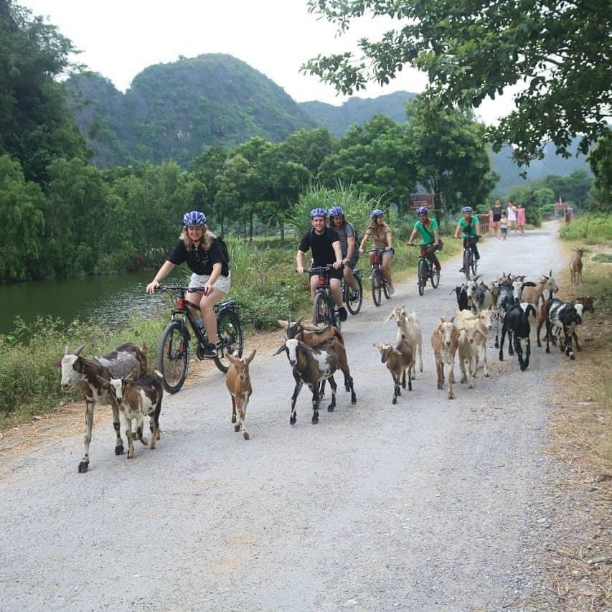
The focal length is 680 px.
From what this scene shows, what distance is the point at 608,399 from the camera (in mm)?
7258

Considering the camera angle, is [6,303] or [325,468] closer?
[325,468]

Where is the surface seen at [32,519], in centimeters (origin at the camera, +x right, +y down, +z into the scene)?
(-212, 165, 530)

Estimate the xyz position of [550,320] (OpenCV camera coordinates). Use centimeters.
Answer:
(357, 21, 998)

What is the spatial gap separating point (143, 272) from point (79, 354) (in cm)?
4729

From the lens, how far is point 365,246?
19.8 metres

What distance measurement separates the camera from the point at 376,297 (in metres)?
16.2

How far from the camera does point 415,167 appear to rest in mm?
44500

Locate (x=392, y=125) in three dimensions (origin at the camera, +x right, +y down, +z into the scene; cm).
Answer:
(606, -1272, 4816)

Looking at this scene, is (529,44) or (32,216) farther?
(32,216)

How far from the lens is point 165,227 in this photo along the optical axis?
5809 centimetres

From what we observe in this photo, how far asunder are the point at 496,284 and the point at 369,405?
511 cm

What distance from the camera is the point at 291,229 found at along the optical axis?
19.9 m

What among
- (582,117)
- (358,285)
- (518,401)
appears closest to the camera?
(518,401)

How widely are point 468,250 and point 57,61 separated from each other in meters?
58.0

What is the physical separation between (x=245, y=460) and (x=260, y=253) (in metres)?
11.5

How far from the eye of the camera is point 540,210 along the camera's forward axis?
235 feet

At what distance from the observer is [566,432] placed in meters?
6.48

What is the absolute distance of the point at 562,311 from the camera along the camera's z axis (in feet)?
31.6

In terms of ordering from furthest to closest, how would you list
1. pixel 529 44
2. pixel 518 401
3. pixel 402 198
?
pixel 402 198, pixel 529 44, pixel 518 401

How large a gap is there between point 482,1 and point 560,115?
271cm

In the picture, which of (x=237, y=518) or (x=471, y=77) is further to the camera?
(x=471, y=77)

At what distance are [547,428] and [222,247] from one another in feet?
15.2
